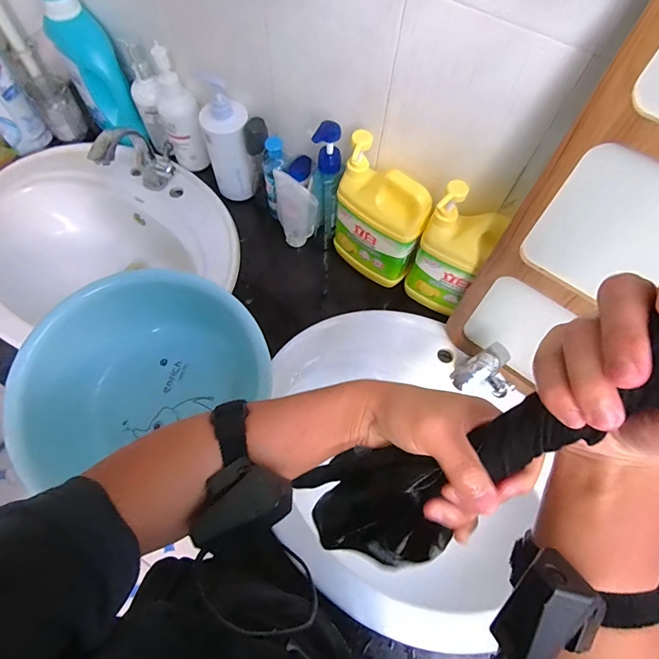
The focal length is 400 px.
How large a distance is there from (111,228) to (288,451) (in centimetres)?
76.9

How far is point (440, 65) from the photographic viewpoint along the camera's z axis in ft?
1.582

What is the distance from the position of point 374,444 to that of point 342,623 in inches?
15.33

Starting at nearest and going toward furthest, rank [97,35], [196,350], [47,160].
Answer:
[196,350], [97,35], [47,160]

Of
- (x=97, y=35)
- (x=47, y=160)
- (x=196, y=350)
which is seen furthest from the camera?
(x=47, y=160)

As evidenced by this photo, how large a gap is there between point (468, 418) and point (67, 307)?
0.548m

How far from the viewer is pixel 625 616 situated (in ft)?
0.763

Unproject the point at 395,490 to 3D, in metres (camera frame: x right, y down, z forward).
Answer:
(0.047, 0.115, 0.281)

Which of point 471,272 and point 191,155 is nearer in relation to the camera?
point 471,272

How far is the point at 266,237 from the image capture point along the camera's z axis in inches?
31.52

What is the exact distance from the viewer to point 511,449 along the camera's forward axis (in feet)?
0.750

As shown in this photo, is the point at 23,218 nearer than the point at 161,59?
No

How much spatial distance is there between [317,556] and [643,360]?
51.9cm

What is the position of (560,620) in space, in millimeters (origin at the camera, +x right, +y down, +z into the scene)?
(127, 161, 216)

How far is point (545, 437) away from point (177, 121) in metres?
0.794

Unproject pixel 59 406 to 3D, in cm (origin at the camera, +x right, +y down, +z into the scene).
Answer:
(-39.7, 11.4, 58.3)

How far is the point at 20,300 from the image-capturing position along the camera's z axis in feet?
2.467

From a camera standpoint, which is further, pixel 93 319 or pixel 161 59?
pixel 161 59

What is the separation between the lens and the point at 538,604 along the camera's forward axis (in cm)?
21.5

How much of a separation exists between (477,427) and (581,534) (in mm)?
88

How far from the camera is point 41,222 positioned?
0.777 meters

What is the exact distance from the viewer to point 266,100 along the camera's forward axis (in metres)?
0.661

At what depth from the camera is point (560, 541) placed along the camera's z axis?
0.817 ft
